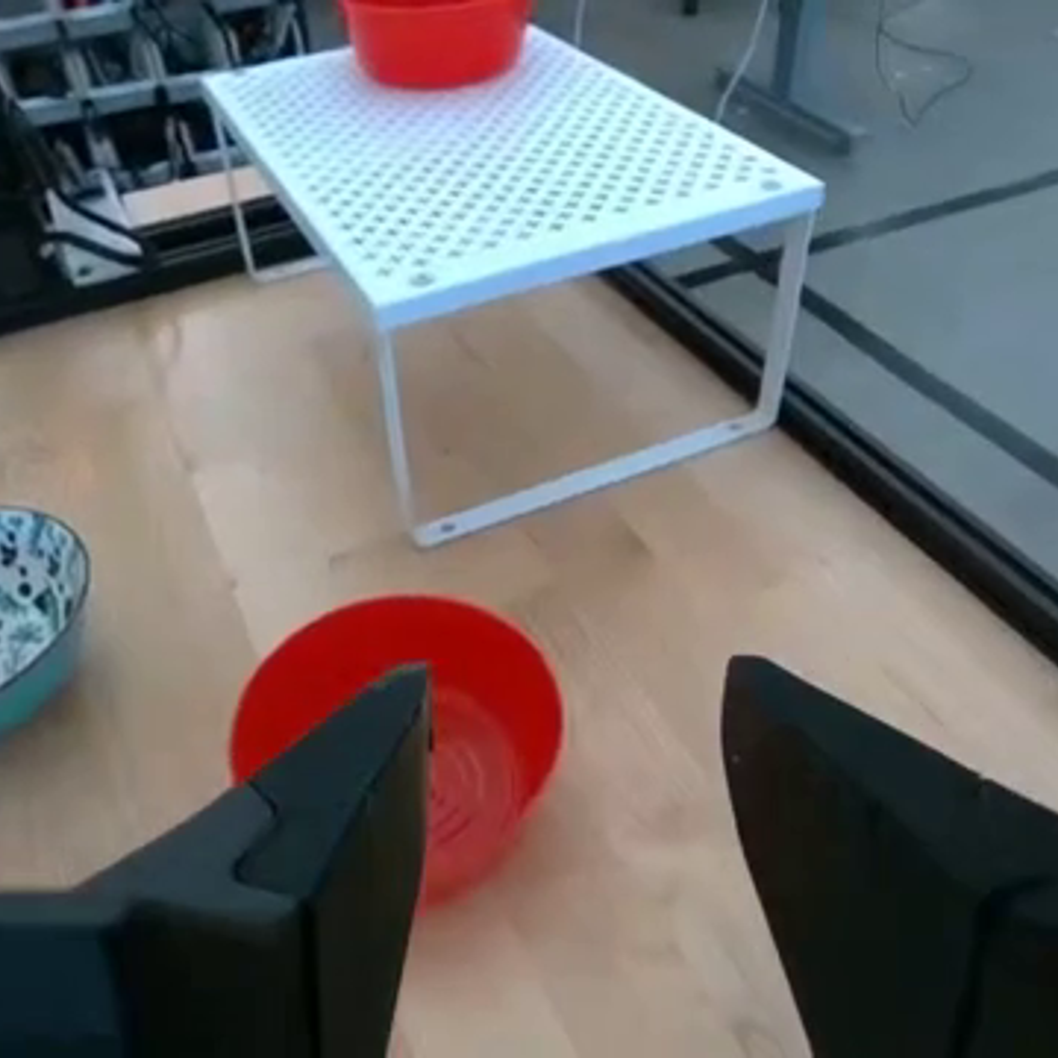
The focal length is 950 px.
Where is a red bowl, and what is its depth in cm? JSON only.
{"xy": [430, 42], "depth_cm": 53.3}
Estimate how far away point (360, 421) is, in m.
0.546
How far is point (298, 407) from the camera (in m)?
0.560
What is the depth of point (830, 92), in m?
3.116
